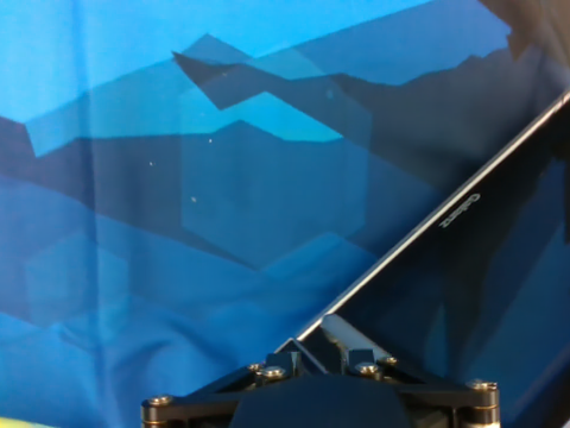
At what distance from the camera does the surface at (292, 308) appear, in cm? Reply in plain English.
The depth of the surface at (292, 308) is 48.0 cm.
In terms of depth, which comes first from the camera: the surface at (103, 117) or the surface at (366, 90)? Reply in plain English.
The nearer to the camera, of the surface at (103, 117) and the surface at (366, 90), is the surface at (103, 117).
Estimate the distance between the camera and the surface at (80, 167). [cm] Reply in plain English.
Measured from the camera, the surface at (80, 167) is 39.5 cm away.
